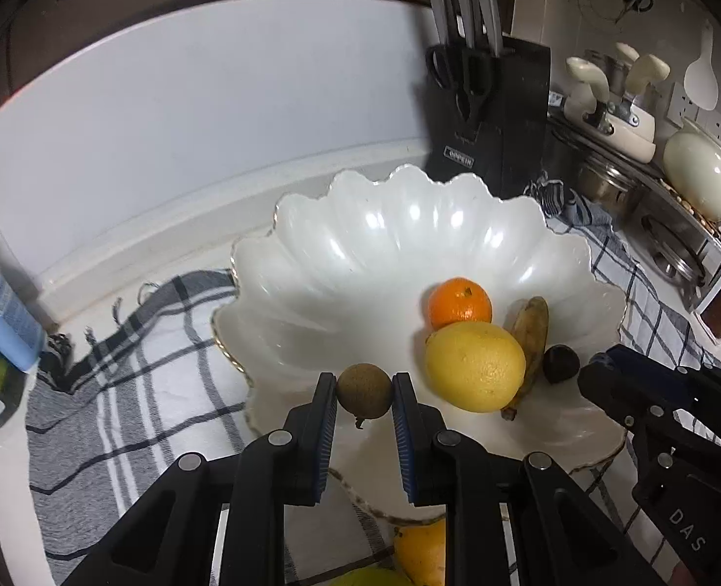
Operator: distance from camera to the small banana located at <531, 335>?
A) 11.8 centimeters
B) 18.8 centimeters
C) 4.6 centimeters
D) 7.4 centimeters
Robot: B) 18.8 centimeters
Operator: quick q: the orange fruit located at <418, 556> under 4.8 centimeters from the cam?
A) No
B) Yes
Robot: A) No
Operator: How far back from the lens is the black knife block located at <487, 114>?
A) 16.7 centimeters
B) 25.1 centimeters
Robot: B) 25.1 centimeters
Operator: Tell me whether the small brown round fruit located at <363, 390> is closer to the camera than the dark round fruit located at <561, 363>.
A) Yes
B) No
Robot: A) Yes
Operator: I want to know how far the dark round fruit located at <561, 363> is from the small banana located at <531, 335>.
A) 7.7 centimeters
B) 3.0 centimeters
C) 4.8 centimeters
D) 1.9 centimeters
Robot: B) 3.0 centimeters
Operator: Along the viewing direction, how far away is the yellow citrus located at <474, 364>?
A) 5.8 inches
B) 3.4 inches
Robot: A) 5.8 inches
